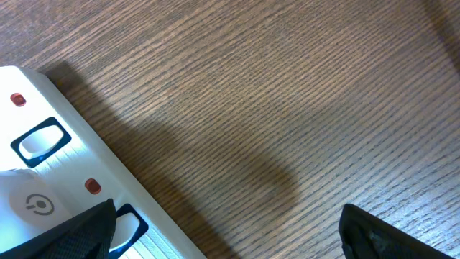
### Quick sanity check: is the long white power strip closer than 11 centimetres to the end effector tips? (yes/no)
Yes.

